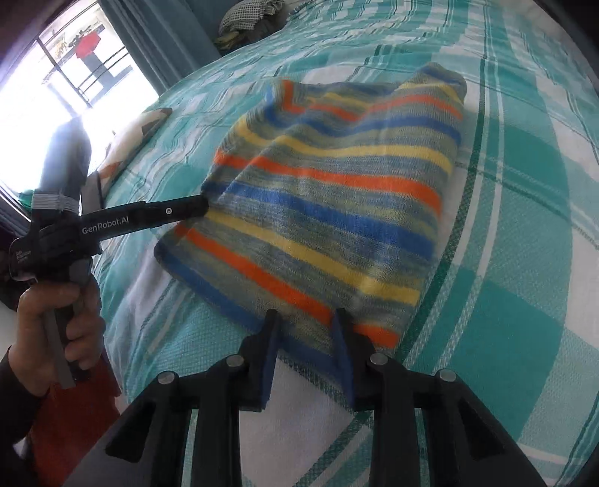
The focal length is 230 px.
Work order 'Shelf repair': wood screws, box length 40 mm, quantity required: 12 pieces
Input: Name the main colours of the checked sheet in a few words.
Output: Teal and white
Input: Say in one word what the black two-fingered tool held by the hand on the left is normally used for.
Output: Gripping
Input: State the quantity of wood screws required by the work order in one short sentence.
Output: The work order requires 12 pieces.
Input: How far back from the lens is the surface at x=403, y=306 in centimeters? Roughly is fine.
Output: 9cm
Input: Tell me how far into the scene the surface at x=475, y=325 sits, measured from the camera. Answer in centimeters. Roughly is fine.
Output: 8cm
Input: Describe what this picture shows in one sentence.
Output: A folded multicoloured striped cloth lies on a checked sheet, with a hand-held black gripper touching it from the left and another pair of black jaws in the foreground.
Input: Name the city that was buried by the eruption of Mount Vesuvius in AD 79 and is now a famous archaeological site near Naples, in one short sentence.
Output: The city was Pompeii.
